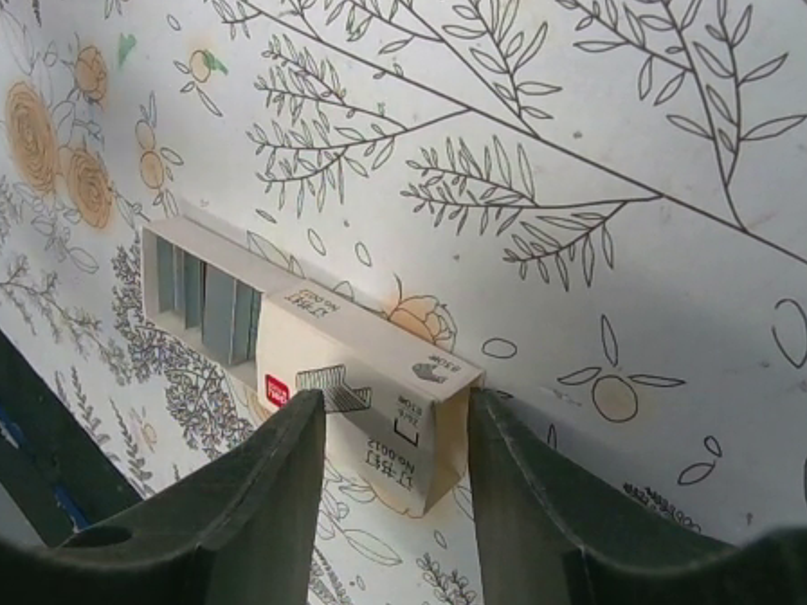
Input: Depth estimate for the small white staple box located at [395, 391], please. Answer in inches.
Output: 6 inches
